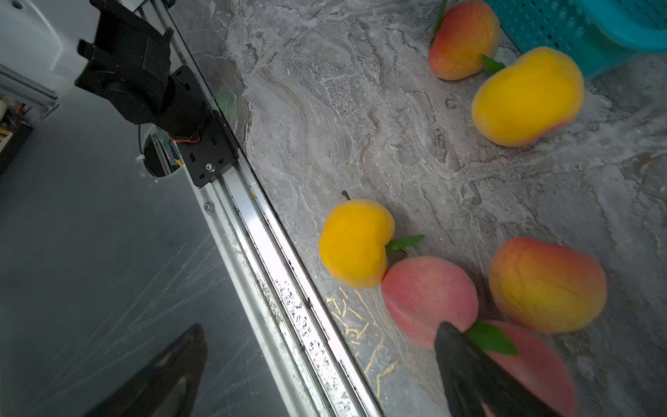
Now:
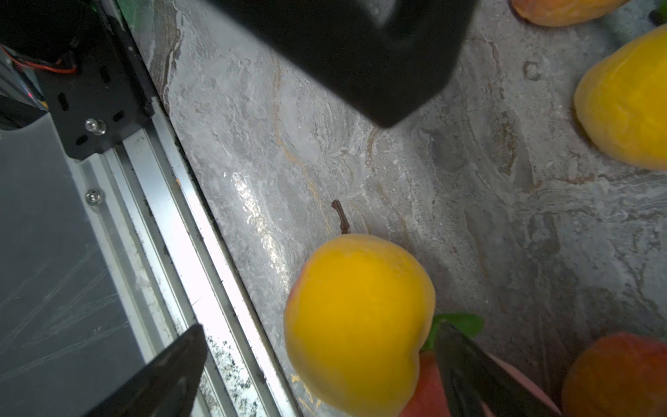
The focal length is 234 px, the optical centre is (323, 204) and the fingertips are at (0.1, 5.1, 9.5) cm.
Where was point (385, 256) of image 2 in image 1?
[366, 204]
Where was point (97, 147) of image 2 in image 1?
[209, 179]
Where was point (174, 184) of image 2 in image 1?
[251, 194]
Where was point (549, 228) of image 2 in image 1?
[474, 190]
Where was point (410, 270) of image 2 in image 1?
[377, 208]
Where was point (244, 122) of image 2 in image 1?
[289, 155]
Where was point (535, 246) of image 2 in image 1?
[466, 202]
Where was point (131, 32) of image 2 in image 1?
[225, 116]
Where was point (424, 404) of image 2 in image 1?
[392, 275]
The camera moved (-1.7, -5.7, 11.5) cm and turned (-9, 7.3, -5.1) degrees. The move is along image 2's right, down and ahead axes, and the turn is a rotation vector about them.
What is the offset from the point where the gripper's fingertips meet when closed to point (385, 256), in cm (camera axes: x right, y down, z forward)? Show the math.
Same point in image 1: (366, 204)
Lens distortion: small
With the camera's turn undone = (366, 204) rotated by (9, -7.3, 5.1) degrees = (337, 170)
Shift in y = 170 - 256 = -86 px
Pixels from centre = 170 - 204 = -34 px
Depth = (focal length * move down - pixels from centre * move ahead) / shift = (234 * (-5.7) - (-34) * 11.5) / (-86) = (-1333.8 - (-391)) / (-86) = -942.8 / (-86) = 11.0 cm
Right of the camera = (x - centre x) * depth / focal length = (385 - 323) * 11.0 / 234 = 2.9 cm
Down from the camera = (y - centre y) * depth / focal length = (256 - 204) * 11.0 / 234 = 2.4 cm
From the fingertips = (right, down, depth) - fingertips = (2.9, 2.4, 11.0) - (0.1, 5.1, 9.5) = (2.8, -2.7, 1.5) cm
Between the fingers? no
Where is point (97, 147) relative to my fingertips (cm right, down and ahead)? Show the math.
Same point in image 1: (209, 179)
Lens distortion: small
With the camera's turn undone = (209, 179) rotated by (9, -7.3, 5.1) degrees = (169, 125)
Shift in x = 169 - 97 = 72 px
Pixels from centre = 169 - 323 = -154 px
Depth = (focal length * move right - pixels from centre * move ahead) / shift = (234 * (-1.7) - (-154) * 11.5) / 72 = (-397.8 - (-1771)) / 72 = 1373.2 / 72 = 19.1 cm
Right of the camera ~ -18.5 cm
Down from the camera ~ -4.3 cm
From the fingertips = (right, down, depth) - fingertips = (-18.5, -4.3, 19.1) - (0.1, 5.1, 9.5) = (-18.6, -9.4, 9.6) cm
Between the fingers? no
